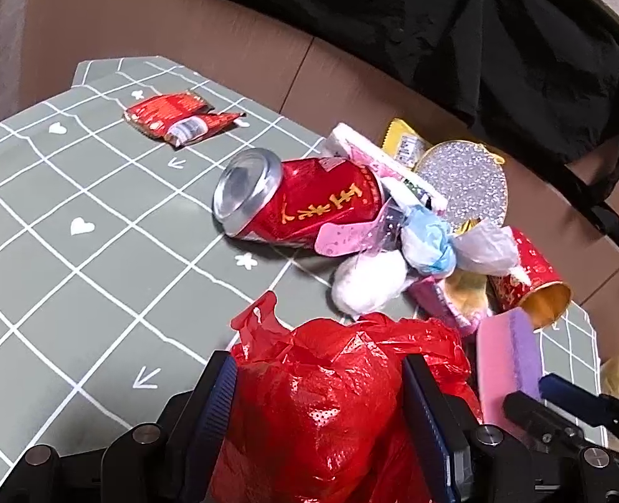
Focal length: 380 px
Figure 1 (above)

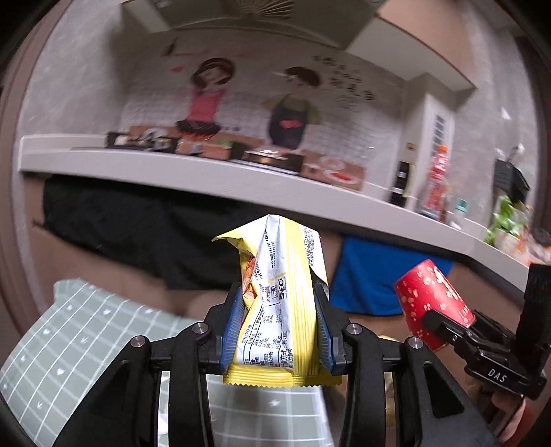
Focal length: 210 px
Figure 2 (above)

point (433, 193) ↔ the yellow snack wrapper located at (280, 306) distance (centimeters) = 78.5
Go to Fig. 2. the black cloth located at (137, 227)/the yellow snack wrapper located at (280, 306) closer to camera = yellow snack wrapper
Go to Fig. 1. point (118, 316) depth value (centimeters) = 17.3
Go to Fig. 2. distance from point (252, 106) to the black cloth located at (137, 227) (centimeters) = 72.0
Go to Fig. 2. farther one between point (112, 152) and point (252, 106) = point (252, 106)
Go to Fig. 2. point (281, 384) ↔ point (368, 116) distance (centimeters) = 105.8
